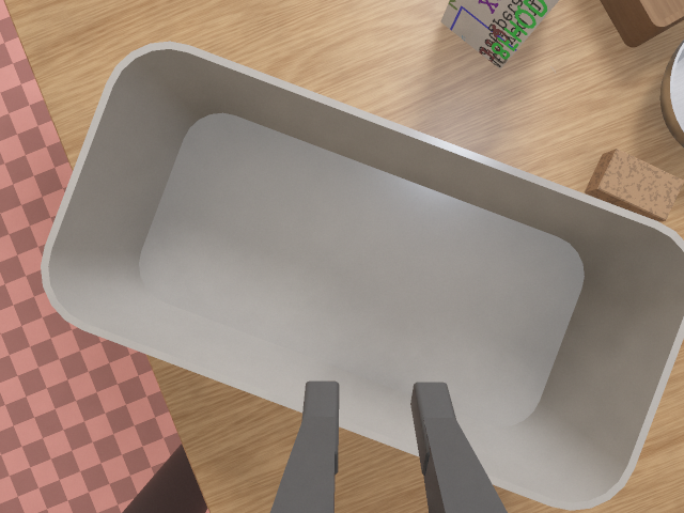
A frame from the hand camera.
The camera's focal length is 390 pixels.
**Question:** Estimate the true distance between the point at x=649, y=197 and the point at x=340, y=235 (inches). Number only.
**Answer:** 8

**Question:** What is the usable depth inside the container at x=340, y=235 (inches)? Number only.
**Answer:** 3

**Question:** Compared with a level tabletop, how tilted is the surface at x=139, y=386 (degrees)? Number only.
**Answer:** 0

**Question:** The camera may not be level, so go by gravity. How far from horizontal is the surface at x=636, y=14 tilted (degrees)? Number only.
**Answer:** 90

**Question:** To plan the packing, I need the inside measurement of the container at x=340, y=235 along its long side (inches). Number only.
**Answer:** 12

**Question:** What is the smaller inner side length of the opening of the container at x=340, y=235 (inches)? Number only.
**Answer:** 6

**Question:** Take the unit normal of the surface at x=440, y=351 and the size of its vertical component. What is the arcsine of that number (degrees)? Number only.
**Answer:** 90

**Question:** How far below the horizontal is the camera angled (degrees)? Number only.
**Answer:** 90

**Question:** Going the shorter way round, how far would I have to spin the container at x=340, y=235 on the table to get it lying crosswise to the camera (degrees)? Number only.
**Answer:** 21

